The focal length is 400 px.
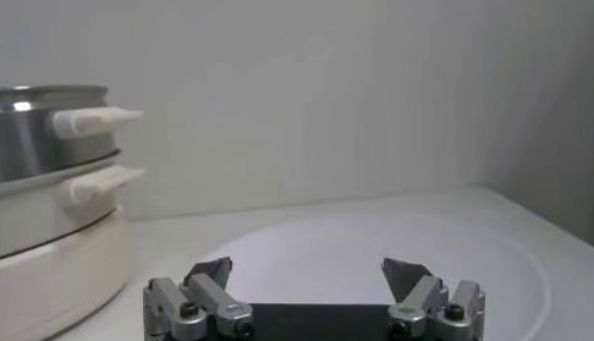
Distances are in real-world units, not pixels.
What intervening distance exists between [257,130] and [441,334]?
1.830ft

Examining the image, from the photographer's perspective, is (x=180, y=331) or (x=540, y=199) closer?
(x=180, y=331)

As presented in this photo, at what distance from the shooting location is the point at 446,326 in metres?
0.14

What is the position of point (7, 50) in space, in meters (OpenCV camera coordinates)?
(-0.498, -0.206, 0.674)

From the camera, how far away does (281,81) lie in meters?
0.66

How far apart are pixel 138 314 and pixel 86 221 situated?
0.10 metres

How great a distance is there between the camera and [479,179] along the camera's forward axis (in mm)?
672

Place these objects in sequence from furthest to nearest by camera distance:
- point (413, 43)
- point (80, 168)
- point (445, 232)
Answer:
point (413, 43) > point (445, 232) > point (80, 168)

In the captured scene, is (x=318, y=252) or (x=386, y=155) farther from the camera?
(x=386, y=155)

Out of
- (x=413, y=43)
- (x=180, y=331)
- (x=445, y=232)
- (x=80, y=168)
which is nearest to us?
(x=180, y=331)

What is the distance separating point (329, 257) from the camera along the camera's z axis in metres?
0.45

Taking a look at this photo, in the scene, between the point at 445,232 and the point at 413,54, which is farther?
the point at 413,54

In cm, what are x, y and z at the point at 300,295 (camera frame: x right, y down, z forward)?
(0.3, 11.8, 37.9)

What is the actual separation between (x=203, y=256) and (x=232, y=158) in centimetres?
21.9

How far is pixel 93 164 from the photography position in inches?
14.79

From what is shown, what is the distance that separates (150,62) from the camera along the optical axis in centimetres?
66.3

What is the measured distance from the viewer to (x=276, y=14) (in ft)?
2.08

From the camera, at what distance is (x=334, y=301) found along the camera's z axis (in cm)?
36.2

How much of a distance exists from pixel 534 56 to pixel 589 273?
39.0 centimetres

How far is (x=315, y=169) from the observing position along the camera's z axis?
0.68 meters

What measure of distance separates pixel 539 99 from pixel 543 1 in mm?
147

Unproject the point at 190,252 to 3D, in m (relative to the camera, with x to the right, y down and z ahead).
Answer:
(-0.144, 0.110, 0.533)

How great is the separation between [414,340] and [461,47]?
0.59 meters
